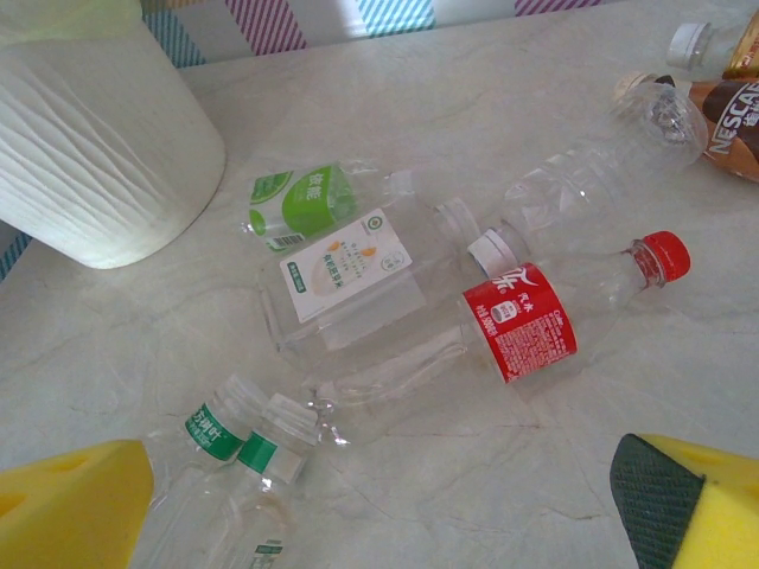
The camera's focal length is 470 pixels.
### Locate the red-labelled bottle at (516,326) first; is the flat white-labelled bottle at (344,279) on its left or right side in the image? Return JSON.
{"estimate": "left"}

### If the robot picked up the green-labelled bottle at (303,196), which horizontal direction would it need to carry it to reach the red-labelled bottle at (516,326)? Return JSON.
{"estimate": "right"}

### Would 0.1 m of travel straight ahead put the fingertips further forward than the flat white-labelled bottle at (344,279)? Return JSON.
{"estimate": false}

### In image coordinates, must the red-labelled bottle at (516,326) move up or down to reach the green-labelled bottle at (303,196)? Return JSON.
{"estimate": "up"}

